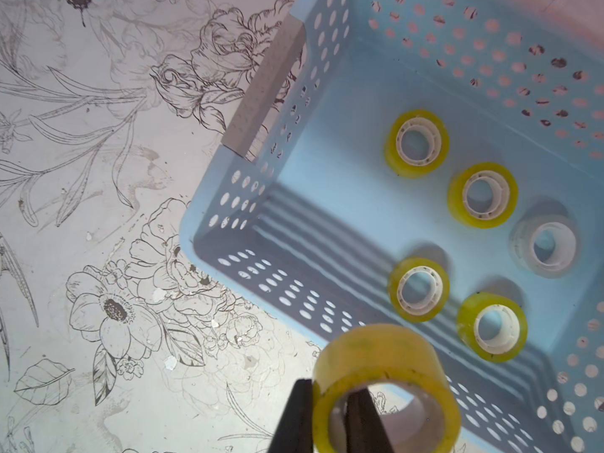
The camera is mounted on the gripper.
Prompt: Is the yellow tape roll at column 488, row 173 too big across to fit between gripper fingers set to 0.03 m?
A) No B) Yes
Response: B) Yes

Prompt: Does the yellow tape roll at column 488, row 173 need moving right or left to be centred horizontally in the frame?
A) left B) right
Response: A) left

